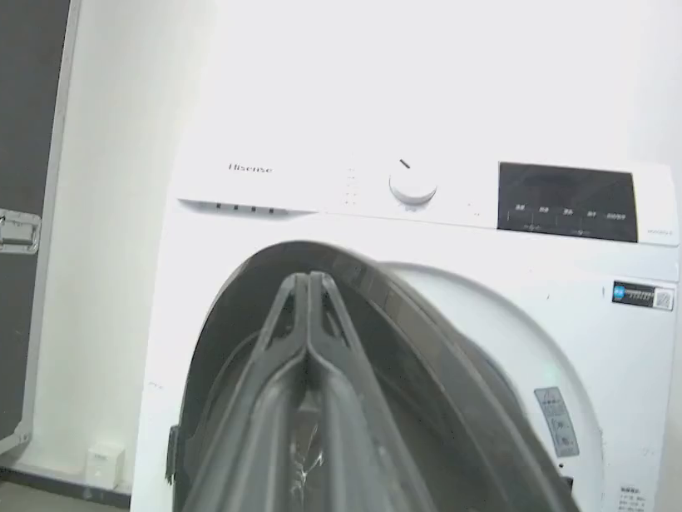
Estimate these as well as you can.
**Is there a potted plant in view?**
No, there is no potted plant in view.

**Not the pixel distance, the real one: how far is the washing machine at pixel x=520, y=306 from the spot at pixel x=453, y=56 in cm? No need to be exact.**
79

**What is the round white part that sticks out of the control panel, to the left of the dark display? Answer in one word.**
Knob

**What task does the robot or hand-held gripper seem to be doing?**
It seems to be opening or closing the door of a washing machine.

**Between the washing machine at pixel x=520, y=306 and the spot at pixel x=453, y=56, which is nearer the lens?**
washing machine

